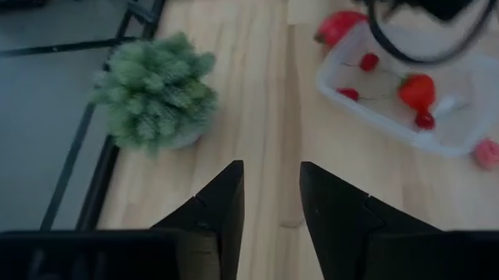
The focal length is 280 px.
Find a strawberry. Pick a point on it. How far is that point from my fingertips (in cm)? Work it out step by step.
Where the fingertips would meet: pixel (272, 176), depth ≈ 11.0 cm
Strawberry: pixel (417, 88), depth ≈ 31.9 cm
Forward = object depth − fingertip depth = 31.9 − 11.0 = 20.9 cm
Right of the fingertips ≈ 18.8 cm
Down from the fingertips ≈ -6.6 cm
Straight-line distance = √(forward² + right² + down²) = √(20.9² + 18.8² + (-6.6)²) = 28.9 cm
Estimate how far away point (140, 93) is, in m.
0.304
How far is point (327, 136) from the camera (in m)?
0.354
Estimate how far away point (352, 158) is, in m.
0.334
